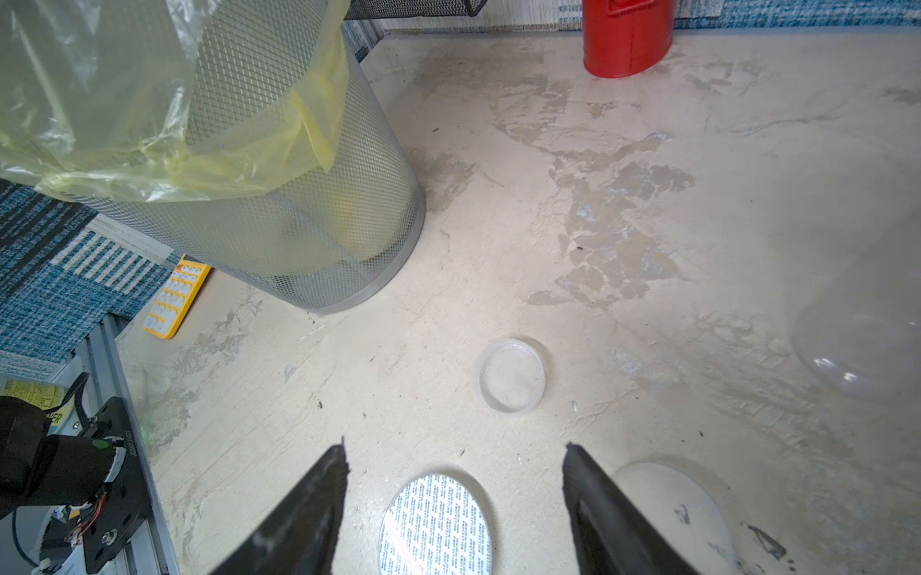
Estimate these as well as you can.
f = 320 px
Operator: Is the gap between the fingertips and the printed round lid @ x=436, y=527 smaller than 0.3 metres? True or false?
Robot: true
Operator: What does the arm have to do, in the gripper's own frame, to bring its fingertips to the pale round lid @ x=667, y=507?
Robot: right by 0.125 metres; down by 0.110 metres; forward by 0.056 metres
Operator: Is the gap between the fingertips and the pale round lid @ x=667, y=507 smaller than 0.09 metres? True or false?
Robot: false
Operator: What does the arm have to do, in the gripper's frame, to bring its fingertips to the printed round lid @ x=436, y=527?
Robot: left by 0.015 metres; down by 0.157 metres; forward by 0.070 metres
